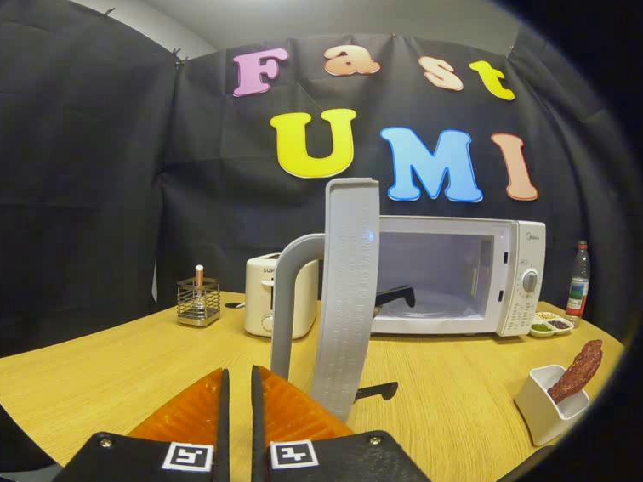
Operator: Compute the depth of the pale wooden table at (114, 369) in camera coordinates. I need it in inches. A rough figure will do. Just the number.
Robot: 11
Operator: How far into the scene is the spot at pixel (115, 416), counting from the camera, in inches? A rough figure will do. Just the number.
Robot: 7
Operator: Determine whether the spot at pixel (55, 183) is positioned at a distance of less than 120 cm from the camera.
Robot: Yes.
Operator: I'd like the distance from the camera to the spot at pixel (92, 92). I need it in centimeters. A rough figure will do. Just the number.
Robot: 57
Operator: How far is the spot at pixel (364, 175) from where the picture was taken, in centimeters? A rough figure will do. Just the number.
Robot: 91
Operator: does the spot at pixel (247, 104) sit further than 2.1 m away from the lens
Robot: No.
